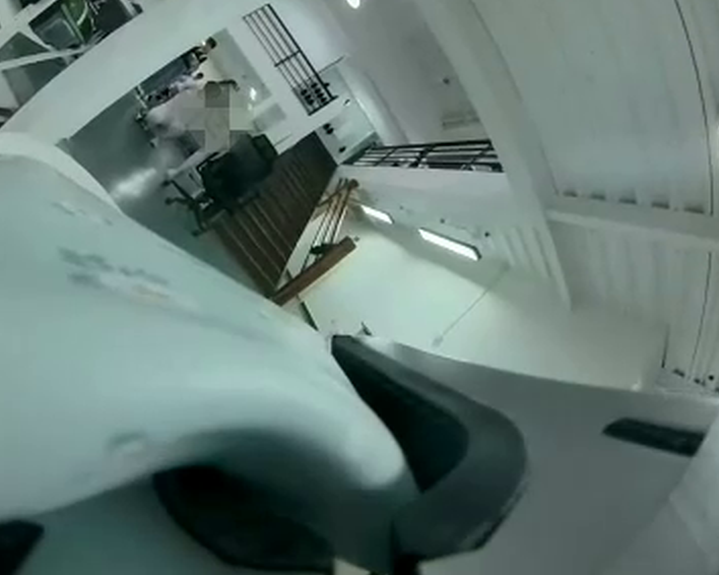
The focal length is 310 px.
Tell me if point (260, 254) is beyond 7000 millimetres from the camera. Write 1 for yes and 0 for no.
0

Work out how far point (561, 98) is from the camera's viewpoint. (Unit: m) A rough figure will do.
1.59 metres.

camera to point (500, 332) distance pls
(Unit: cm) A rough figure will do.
334 centimetres.

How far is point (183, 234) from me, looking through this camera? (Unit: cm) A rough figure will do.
235 centimetres.

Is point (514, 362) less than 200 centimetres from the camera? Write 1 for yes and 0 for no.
0

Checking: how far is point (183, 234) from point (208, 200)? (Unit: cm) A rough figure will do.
62 centimetres.

